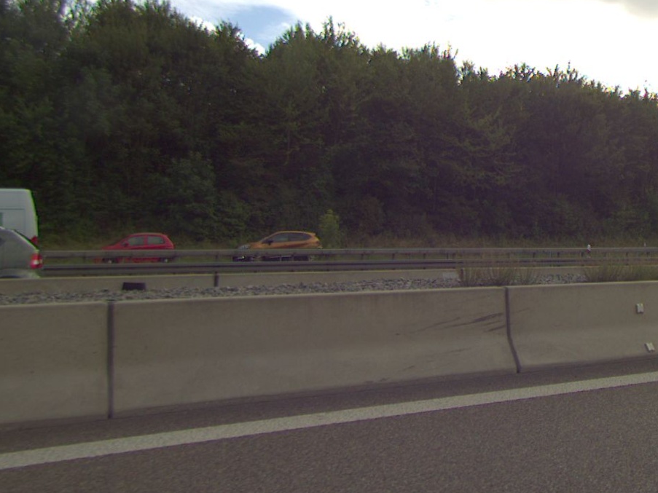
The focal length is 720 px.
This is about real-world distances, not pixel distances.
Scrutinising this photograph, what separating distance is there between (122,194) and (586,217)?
35.3 metres

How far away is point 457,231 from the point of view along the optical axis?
5365 cm

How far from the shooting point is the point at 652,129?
2419 inches

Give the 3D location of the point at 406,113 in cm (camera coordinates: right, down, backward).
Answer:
(566, -927, -5173)

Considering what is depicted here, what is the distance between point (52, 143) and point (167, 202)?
22.9 feet

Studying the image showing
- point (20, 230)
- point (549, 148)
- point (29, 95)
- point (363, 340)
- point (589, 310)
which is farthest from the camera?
point (549, 148)

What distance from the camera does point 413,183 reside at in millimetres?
51933

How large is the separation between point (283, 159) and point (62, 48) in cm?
1483

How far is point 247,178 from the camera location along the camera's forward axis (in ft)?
164

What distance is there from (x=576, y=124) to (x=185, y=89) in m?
31.9

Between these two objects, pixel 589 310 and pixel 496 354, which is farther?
pixel 589 310

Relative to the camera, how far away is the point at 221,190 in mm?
48647

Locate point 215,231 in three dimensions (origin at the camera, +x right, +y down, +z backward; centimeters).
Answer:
(-691, -96, -4789)

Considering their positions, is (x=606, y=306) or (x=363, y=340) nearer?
(x=363, y=340)

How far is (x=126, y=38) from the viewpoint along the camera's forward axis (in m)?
49.3

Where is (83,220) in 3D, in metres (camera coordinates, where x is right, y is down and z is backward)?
(-5.41, -0.60, -17.85)

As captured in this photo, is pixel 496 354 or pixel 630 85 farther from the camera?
pixel 630 85

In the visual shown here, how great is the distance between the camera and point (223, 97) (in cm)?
5691

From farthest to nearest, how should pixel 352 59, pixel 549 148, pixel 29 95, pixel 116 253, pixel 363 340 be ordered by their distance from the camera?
pixel 549 148, pixel 352 59, pixel 29 95, pixel 116 253, pixel 363 340

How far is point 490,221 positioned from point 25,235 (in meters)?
41.8

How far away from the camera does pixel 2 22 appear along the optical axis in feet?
165

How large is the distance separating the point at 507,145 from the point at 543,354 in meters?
51.4

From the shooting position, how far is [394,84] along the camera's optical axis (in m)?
53.9
